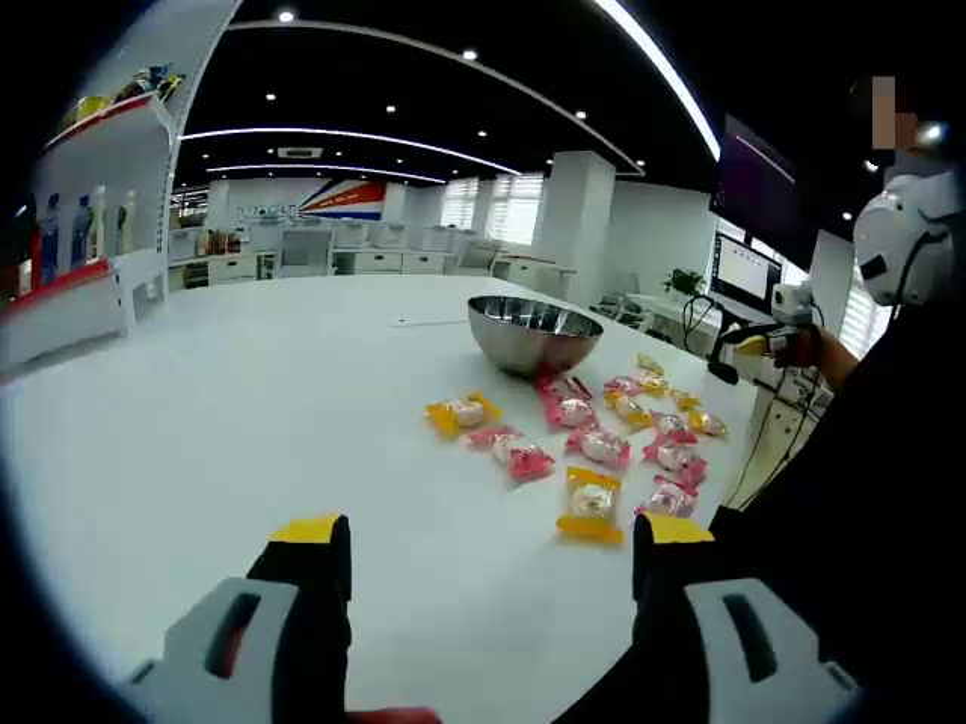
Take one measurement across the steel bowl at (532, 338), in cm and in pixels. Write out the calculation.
Physical size ~ 15.6 cm
Edges: (470, 324), (587, 353)
Size in the image = sqrt((587 - 470)**2 + (353 - 324)**2) = 121 px
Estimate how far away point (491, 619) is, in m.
0.139
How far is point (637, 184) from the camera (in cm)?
433.0
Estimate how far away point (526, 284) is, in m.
3.323
